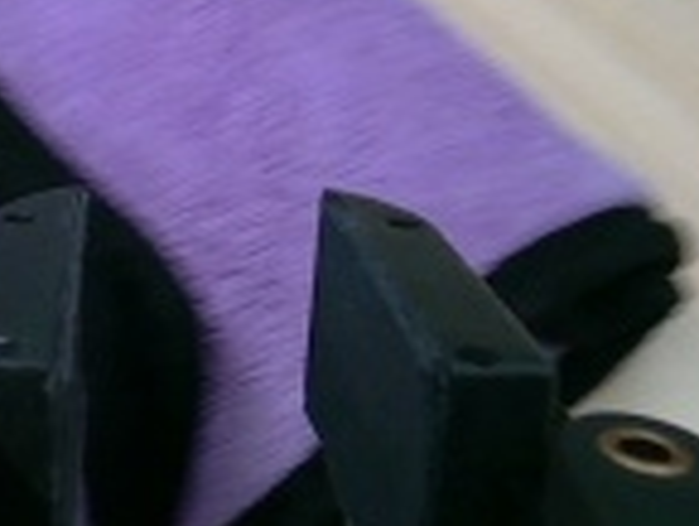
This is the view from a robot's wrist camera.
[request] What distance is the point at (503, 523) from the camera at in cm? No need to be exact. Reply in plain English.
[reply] Around 8 cm.
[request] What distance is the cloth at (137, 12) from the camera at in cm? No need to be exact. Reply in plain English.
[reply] Around 21 cm.
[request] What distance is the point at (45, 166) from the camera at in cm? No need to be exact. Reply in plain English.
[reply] Around 18 cm.
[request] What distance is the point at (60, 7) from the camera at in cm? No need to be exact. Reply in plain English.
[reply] Around 21 cm.
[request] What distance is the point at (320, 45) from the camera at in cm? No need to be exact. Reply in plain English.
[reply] Around 20 cm.
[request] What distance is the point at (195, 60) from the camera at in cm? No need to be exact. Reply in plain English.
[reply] Around 20 cm.
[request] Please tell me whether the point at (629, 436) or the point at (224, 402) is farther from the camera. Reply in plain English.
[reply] The point at (224, 402), by depth.
